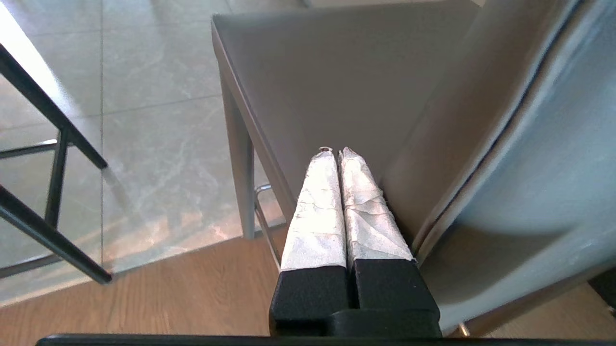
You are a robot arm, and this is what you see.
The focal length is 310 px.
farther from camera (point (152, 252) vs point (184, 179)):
point (184, 179)
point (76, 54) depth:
126.7 cm
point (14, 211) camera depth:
50.8 cm
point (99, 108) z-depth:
108.6 cm
